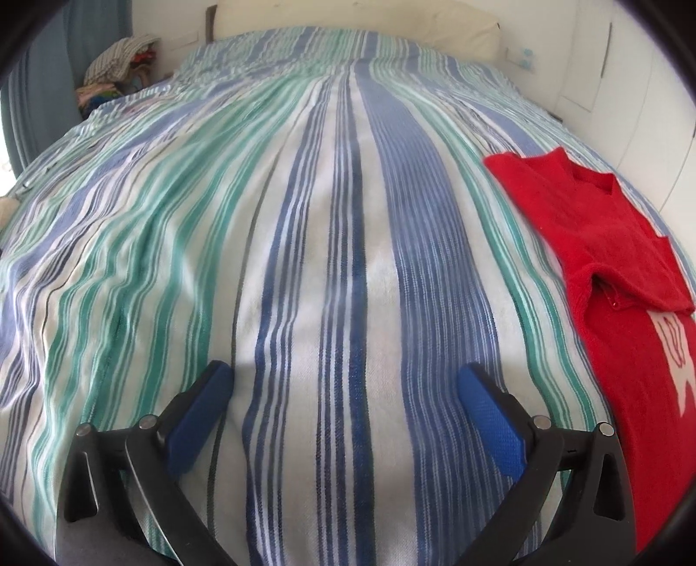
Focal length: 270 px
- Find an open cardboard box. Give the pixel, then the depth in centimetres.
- not in view
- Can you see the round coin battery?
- no
- Do you see a striped bedspread anywhere?
- yes
